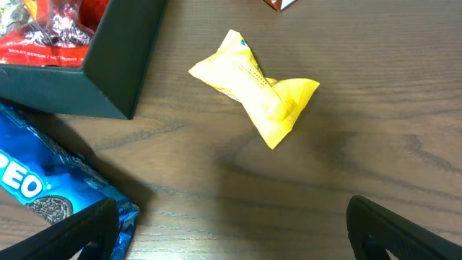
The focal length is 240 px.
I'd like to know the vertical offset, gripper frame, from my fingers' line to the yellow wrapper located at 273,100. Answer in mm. 15 mm up
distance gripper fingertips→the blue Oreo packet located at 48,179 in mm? 147 mm
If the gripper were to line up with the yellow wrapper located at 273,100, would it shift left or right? right
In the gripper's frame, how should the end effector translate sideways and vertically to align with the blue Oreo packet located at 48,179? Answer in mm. 129 mm left; 31 mm down
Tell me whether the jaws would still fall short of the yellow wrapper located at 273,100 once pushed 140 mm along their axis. no
